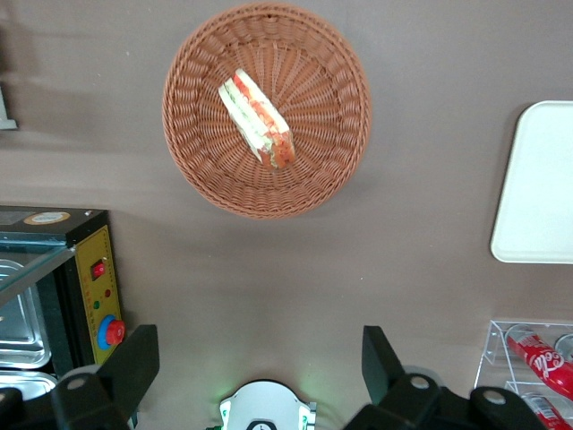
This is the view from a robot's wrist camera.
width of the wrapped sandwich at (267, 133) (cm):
5
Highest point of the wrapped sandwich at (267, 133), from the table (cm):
14
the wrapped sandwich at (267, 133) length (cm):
14
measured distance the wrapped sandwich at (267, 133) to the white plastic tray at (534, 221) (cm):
48
